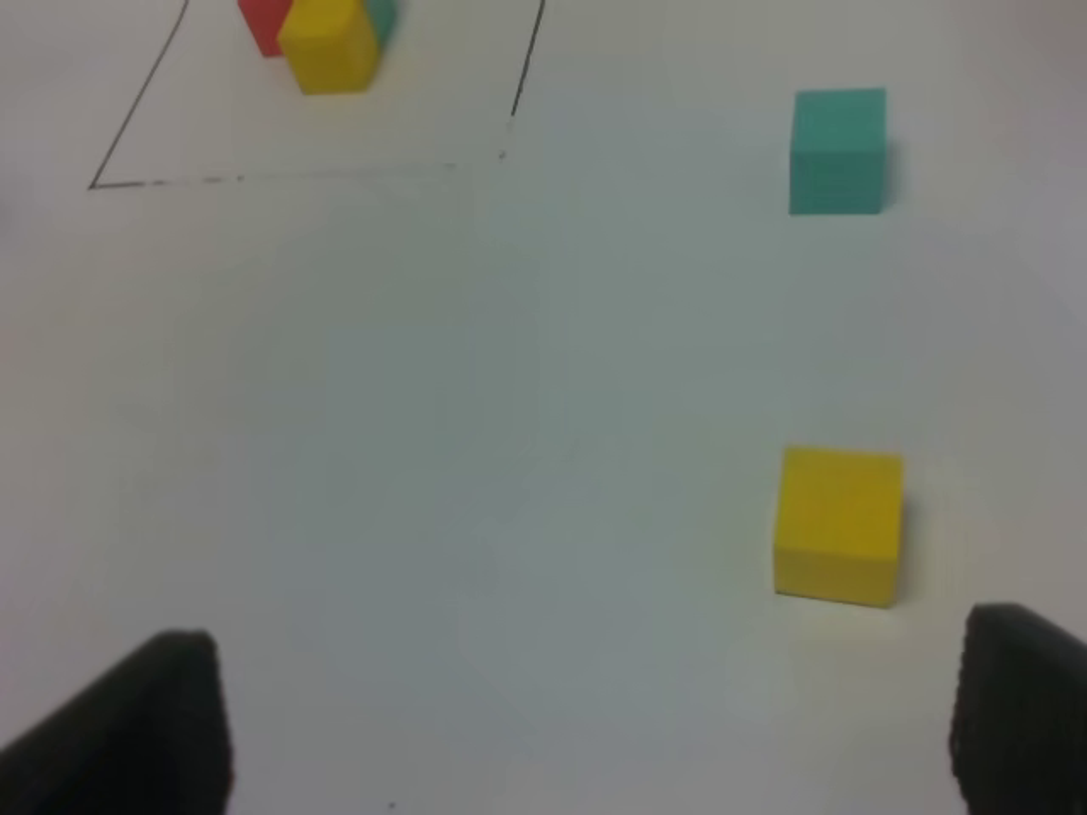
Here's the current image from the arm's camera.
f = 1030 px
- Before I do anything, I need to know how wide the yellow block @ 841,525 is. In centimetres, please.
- I'd say 4.2 centimetres.
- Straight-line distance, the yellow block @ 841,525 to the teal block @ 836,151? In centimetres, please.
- Straight line: 18.2 centimetres.
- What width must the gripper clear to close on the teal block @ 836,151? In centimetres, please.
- 4.0 centimetres or so.
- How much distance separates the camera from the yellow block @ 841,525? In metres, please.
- Roughly 0.351 metres from the viewpoint.
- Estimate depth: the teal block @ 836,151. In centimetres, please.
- Around 45.0 centimetres.
